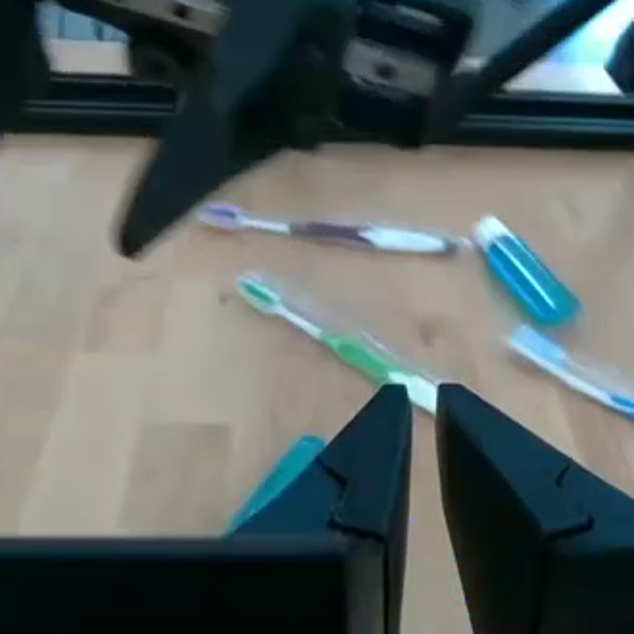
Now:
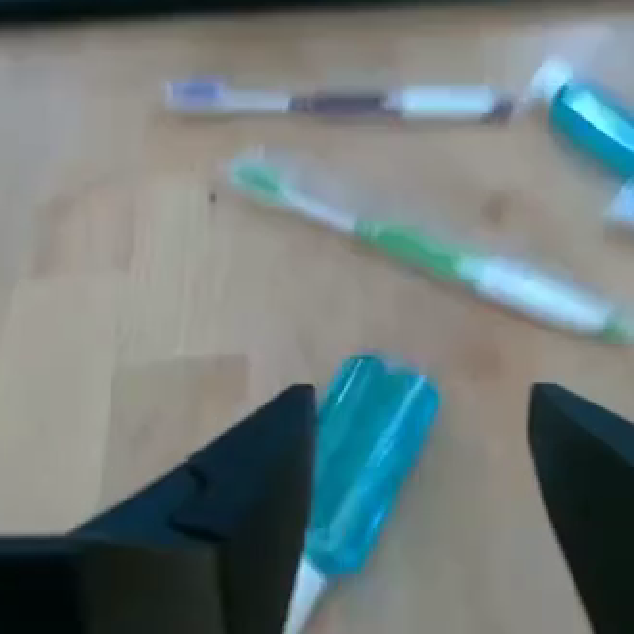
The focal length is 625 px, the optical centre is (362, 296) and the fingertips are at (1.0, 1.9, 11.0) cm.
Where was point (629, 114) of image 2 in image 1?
[542, 265]
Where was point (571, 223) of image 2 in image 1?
[481, 349]
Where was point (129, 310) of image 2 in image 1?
[152, 383]
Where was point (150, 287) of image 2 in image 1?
[169, 367]
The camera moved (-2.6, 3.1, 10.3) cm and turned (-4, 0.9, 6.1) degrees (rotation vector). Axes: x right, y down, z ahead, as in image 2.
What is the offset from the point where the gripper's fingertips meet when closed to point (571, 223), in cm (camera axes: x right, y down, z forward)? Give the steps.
In image 1: (481, 349)
Lens distortion: small
Corrected for the turn = (481, 349) rotated by (4, -0.9, -6.1) degrees = (473, 293)
Shift in x = 473 − 571 = -98 px
Pixels from centre = 473 − 362 = 111 px
Depth = (focal length × move right − pixels from centre × move ahead) ÷ shift = (625 × (-2.6) − 111 × 10.3) ÷ (-98) = (-1625 − 1143.3) ÷ (-98) = -2768.3 ÷ (-98) = 28.2 cm
Right of the camera = (x − centre x) × depth ÷ focal length = (571 − 362) × 28.2 ÷ 625 = 9.4 cm
Down from the camera = (y − centre y) × depth ÷ focal length = (223 − 296) × 28.2 ÷ 625 = -3.3 cm
From the fingertips = (right, down, depth) − fingertips = (9.4, -3.3, 28.2) − (1.0, 1.9, 11.0) = (8.4, -5.2, 17.2) cm
Between the fingers? no
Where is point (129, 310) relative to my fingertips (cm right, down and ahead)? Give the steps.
In image 1: (152, 383)
Lens distortion: small
Corrected for the turn = (152, 383) rotated by (4, -0.9, -6.1) degrees = (151, 362)
Shift in y = 362 − 310 = 52 px
Pixels from centre = 362 − 296 = 66 px
Depth = (focal length × move down − pixels from centre × move ahead) ÷ shift = (625 × 3.1 − 66 × 10.3) ÷ 52 = (1937.5 − 679.8) ÷ 52 = 1257.7 ÷ 52 = 24.2 cm
Right of the camera = (x − centre x) × depth ÷ focal length = (129 − 362) × 24.2 ÷ 625 = -9.0 cm
Down from the camera = (y − centre y) × depth ÷ focal length = (310 − 296) × 24.2 ÷ 625 = 0.5 cm
From the fingertips = (right, down, depth) − fingertips = (-9.0, 0.5, 24.2) − (1.0, 1.9, 11.0) = (-10.0, -1.4, 13.2) cm
Between the fingers? no
